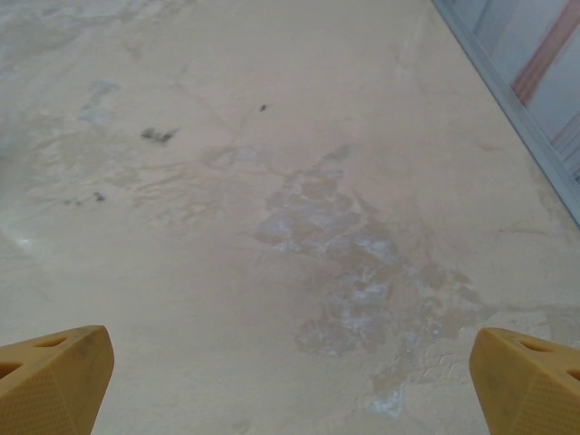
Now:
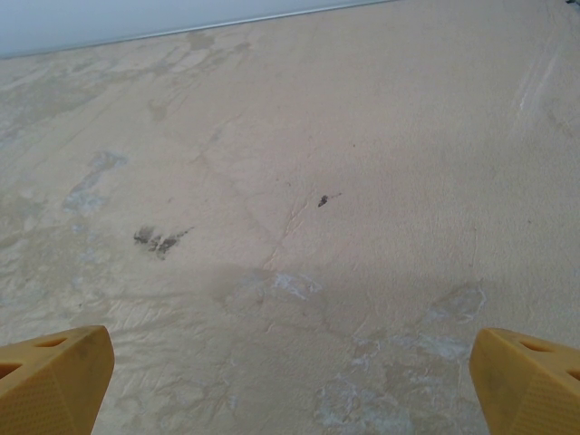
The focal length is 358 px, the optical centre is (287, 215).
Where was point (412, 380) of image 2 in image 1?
[315, 189]
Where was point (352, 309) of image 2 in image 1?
[283, 161]
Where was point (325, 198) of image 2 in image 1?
[264, 106]
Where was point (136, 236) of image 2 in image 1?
[142, 134]
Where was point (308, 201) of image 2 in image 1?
[254, 108]
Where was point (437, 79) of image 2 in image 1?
[333, 30]
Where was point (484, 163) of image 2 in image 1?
[357, 83]
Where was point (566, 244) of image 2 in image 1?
[394, 124]
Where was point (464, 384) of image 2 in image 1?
[339, 188]
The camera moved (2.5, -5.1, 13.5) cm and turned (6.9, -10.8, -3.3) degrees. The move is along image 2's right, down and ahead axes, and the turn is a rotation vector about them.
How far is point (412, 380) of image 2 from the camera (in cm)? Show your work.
Same point in image 1: (315, 189)
Lens distortion: small
With the camera's turn undone = (315, 189) rotated by (-6.9, 10.8, 3.3) degrees = (385, 236)
Parallax in y = 236 - 380 = -144 px
Pixels from centre = 236 - 215 = 21 px
Depth = (focal length · move down - pixels from centre · move ahead) / parallax = (358 · (-5.1) - 21 · 13.5) / (-144) = (-1825.8 - 283.5) / (-144) = -2109.3 / (-144) = 14.6 cm
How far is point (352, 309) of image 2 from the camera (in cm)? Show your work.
Same point in image 1: (283, 161)
Lens distortion: small
With the camera's turn undone = (283, 161) rotated by (-6.9, 10.8, 3.3) degrees = (353, 206)
Parallax in y = 206 - 309 = -103 px
Pixels from centre = 206 - 215 = -9 px
Depth = (focal length · move down - pixels from centre · move ahead) / parallax = (358 · (-5.1) - (-9) · 13.5) / (-103) = (-1825.8 - (-121.5)) / (-103) = -1704.3 / (-103) = 16.5 cm
